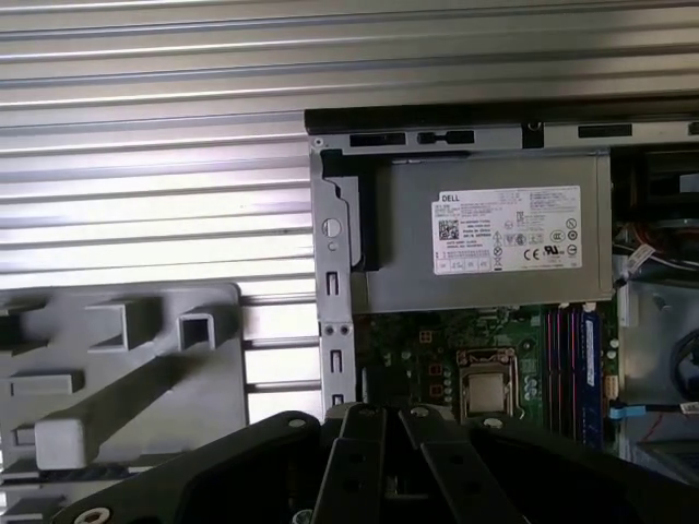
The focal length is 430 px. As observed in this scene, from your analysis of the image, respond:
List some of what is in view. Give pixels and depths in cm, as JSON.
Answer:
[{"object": "grey power-supply box", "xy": [492, 236], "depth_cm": 22.3}, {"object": "case wall", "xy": [332, 283], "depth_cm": 20.8}]

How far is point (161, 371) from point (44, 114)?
9.66 inches

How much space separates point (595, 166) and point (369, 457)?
7.92 inches

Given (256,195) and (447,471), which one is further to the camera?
(256,195)

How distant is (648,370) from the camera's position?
390 millimetres

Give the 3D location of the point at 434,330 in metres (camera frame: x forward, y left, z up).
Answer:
(0.369, -0.072, -0.054)

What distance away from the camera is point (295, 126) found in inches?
14.57

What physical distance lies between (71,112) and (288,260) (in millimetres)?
228

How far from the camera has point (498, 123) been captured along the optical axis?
0.210 meters

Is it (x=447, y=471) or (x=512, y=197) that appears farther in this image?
(x=512, y=197)

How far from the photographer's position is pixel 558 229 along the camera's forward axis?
0.223 metres

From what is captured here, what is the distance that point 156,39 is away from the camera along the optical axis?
0.365 meters

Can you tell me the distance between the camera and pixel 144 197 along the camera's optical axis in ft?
1.229

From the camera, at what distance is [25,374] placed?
37.5cm

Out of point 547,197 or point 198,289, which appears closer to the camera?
point 547,197

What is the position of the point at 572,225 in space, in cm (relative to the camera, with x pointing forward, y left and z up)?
(22.3, -11.6, 2.1)

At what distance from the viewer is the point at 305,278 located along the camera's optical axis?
1.243 feet

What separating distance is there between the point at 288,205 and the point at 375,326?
0.128 metres
